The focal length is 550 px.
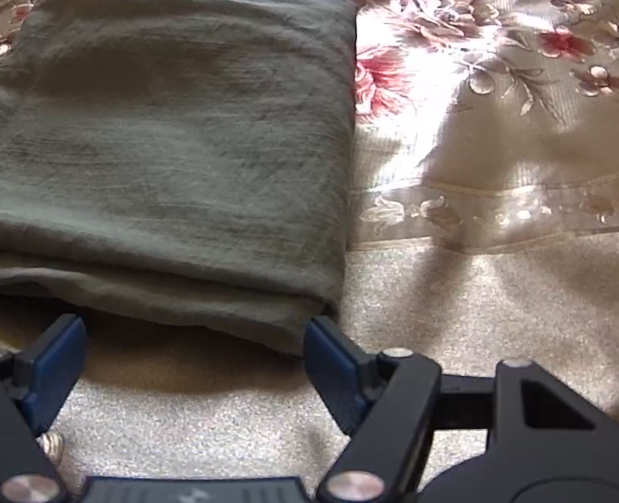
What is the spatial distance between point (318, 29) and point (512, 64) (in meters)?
0.12

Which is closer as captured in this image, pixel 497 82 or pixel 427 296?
pixel 427 296

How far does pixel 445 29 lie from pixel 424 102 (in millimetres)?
94

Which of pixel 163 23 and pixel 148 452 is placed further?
pixel 163 23

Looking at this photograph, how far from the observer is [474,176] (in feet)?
0.80

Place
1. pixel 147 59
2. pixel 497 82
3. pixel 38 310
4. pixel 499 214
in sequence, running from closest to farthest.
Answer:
pixel 38 310, pixel 499 214, pixel 147 59, pixel 497 82

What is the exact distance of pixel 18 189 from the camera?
8.43 inches

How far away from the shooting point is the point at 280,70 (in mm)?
255

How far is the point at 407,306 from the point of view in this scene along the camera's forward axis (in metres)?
0.20

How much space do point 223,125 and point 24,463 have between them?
0.655 ft

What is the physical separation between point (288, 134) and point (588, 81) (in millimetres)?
192

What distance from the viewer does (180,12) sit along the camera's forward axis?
270 millimetres

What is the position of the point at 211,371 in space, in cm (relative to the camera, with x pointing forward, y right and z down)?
(18.5, -3.3, 4.2)

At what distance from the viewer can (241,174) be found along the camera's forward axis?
0.22 m

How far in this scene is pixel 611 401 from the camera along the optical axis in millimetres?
166

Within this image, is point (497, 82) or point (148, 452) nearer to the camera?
point (148, 452)

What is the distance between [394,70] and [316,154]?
0.371 feet

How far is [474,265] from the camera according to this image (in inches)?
8.33

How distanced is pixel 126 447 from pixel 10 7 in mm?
423

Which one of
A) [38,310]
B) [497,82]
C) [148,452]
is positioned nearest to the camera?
[148,452]

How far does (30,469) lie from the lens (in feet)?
0.19

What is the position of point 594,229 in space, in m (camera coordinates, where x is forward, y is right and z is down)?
(0.218, 0.126, -0.006)

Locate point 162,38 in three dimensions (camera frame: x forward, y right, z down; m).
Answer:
(0.260, -0.073, -0.109)
